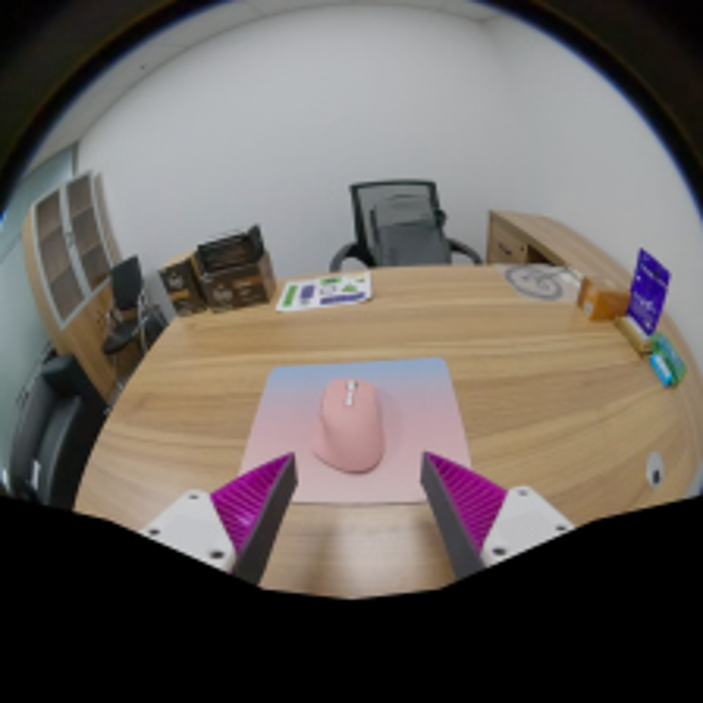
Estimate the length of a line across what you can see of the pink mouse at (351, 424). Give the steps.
Actual size ≈ 6.7 cm
Edge pixels: (321, 418), (382, 432)
Size in pixels = √((382 - 321)² + (432 - 418)²) = 63 px
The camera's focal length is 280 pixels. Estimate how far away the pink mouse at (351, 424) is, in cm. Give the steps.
Depth = focal length × actual size / size in pixels = 280 × 6.7 / 63 = 29.8 cm
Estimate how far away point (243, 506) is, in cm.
9.5
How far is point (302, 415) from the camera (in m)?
0.341
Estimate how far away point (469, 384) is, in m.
0.346
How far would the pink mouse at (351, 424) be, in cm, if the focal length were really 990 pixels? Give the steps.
Depth = focal length × actual size / size in pixels = 990 × 6.7 / 63 = 105.3 cm
